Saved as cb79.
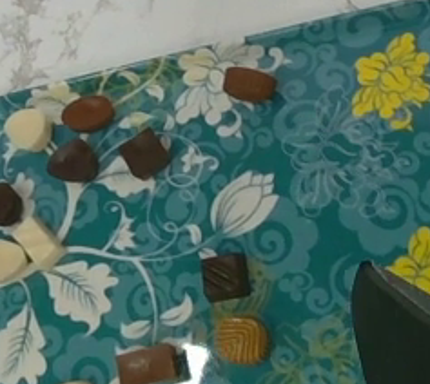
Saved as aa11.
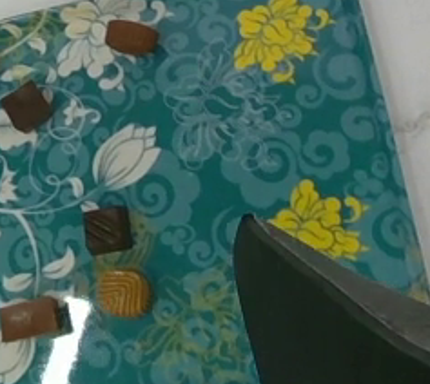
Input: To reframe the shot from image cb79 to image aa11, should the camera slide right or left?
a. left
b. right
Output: b
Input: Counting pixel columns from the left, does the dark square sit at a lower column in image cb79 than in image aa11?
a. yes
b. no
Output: b
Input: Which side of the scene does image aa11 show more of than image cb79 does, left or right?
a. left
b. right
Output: b
